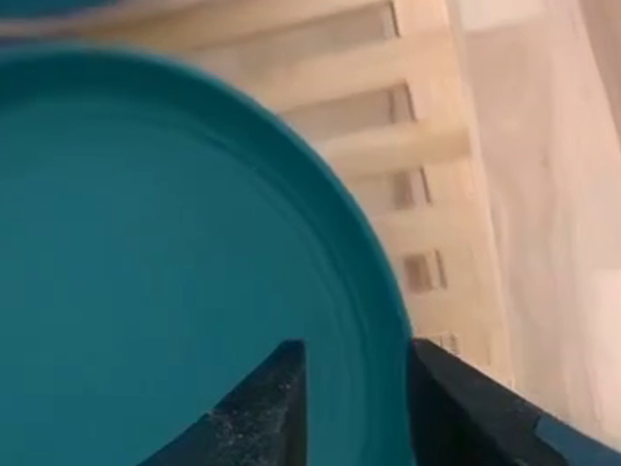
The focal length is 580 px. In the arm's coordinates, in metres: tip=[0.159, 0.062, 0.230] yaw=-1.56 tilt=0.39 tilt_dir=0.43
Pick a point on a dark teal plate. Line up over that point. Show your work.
Dark teal plate: pixel (83, 232)
Going straight down, the gripper lands at: (377, 327)
Error right in the picture ≈ -0.091 m
Error up in the picture ≈ 0.027 m
Picture right, in the arm's axes = (cos(yaw), sin(yaw)) = (cos(-1.56), sin(-1.56)) = (0.011, -1.000)
Picture up, in the arm's axes = (-sin(yaw), cos(yaw)) = (1.000, 0.011)
Move = error right × picture right + error up × picture up = -0.091 × (0.011, -1.000) + 0.027 × (1.000, 0.011) = (0.026, 0.091) m
New position = tip + move = (0.159, 0.062) + (0.026, 0.091) = (0.185, 0.153) m
Distance to move = √(0.026² + 0.091²) = 0.095 m
Lined up before moving (within 0.02 m)? 0.095 ≥ 0.02, so no
